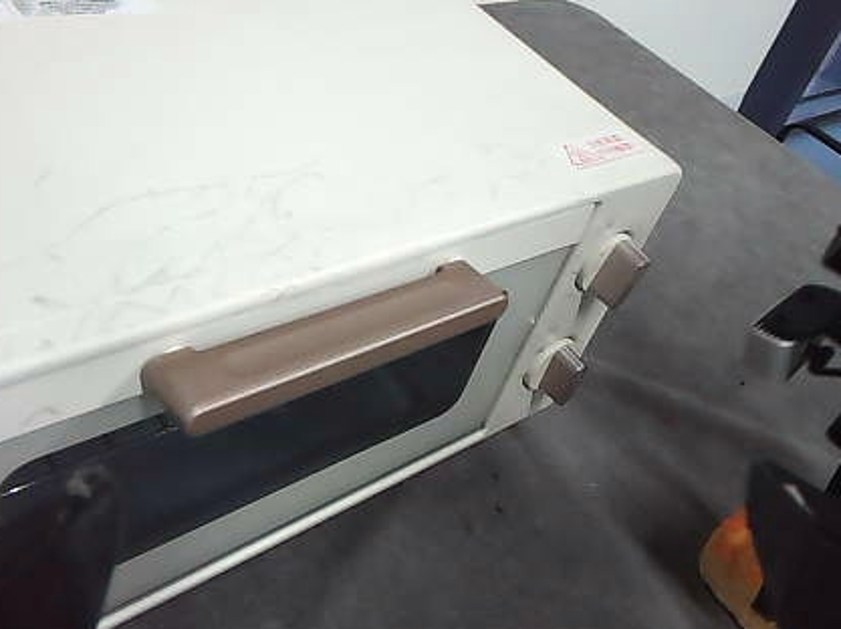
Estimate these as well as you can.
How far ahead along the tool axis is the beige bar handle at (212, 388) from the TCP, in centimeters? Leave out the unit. 13.9
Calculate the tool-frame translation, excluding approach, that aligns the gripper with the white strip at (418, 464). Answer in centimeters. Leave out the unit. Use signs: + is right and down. -1.1, 19.5
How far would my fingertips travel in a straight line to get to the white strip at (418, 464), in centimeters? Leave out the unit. 37.0
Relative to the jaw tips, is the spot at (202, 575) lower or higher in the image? lower
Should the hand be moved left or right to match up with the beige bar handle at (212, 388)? left
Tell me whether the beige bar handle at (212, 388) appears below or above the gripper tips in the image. above
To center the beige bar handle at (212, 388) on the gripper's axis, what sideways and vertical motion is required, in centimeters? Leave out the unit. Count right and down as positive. -6.8, 5.7
